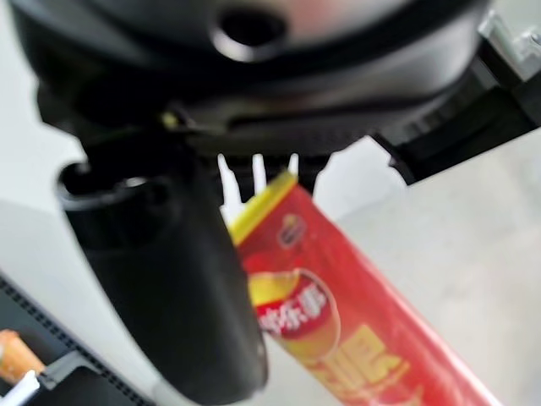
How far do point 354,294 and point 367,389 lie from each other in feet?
0.150

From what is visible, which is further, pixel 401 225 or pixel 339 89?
pixel 401 225

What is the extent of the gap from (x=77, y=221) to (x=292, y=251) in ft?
0.254

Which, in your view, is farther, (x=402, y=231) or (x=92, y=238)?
(x=402, y=231)

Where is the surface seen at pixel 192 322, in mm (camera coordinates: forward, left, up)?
(62, 19, -27)

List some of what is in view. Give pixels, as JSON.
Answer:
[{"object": "red can", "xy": [339, 321]}]

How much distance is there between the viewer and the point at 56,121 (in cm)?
5.5

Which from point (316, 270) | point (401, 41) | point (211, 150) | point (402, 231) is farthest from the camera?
point (402, 231)

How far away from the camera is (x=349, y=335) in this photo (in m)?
0.112

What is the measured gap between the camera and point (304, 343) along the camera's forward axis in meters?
0.114

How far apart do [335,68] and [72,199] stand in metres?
0.059

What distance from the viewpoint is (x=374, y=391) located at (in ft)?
0.380

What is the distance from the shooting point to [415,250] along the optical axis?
14.09 inches

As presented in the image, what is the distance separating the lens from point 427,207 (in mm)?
408

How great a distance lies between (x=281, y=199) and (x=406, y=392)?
0.343ft

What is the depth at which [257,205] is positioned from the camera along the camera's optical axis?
0.112m

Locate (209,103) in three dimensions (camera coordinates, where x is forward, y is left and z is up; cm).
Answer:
(5.0, 1.2, 2.1)

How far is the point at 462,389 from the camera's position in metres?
0.119
